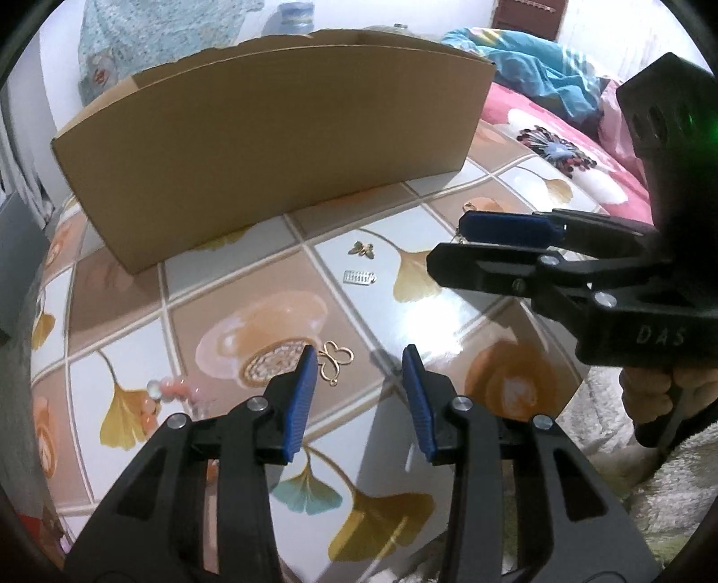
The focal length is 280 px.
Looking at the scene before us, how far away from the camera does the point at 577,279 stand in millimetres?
66

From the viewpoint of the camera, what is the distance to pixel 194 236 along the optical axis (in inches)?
6.06

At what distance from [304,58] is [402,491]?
0.207 meters

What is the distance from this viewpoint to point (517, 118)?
316 millimetres

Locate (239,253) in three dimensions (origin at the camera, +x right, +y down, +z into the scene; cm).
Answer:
(-7.7, -2.0, 16.2)

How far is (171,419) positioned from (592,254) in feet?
0.648

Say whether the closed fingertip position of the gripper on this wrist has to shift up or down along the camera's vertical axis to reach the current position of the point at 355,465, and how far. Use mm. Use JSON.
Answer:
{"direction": "down", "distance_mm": 44}

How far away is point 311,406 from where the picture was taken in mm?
116

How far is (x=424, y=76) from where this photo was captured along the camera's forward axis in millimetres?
135

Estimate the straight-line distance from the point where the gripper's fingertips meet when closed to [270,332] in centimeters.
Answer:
4.8

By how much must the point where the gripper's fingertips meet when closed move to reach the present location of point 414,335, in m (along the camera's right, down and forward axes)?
(0.028, -0.009, 0.010)

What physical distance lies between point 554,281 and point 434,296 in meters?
0.086

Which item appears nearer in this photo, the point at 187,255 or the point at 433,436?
the point at 433,436

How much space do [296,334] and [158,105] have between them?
0.136 meters

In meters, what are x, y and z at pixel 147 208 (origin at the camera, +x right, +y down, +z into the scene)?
(-0.123, -0.044, 0.119)

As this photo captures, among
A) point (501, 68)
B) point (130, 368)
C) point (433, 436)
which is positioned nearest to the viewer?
point (433, 436)

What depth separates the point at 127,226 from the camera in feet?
0.384

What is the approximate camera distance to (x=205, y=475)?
0.200 feet

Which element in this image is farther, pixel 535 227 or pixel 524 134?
pixel 524 134

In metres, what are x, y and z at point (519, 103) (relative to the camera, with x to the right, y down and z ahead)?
(0.331, -0.383, 0.413)

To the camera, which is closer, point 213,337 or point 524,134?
point 213,337

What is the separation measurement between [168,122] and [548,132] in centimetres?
45.1

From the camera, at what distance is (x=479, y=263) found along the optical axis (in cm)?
9.5

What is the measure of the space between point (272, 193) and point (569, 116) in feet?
2.250

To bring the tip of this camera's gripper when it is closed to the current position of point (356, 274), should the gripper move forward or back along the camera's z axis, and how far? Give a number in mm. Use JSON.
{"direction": "forward", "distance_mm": 29}

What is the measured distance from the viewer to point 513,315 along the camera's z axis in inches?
5.99

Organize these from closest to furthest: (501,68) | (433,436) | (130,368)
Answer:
(433,436) < (130,368) < (501,68)
